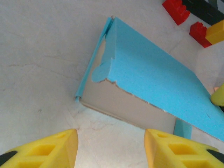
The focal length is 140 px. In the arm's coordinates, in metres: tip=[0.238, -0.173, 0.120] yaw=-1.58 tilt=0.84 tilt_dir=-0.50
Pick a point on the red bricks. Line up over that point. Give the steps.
Red bricks: at (177, 7)
Going straight down, the gripper lands at: (74, 129)
Offset right in the image ≈ 0.207 m
Offset up in the image ≈ 0.255 m
Image right, in the arm's axes = (cos(yaw), sin(yaw)) = (cos(-1.58), sin(-1.58)) = (-0.009, -1.000)
Image up, in the arm's axes = (-sin(yaw), cos(yaw)) = (1.000, -0.009)
Move = offset right × image right + offset up × image up = 0.207 × (-0.009, -1.000) + 0.255 × (1.000, -0.009) = (0.253, -0.209) m
New position = tip + move = (0.238, -0.173) + (0.253, -0.209) = (0.491, -0.382) m
Distance to move = √(0.253² + (-0.209)²) = 0.328 m
Lined up before the move (within 0.02 m)? 0.328 ≥ 0.02, so no
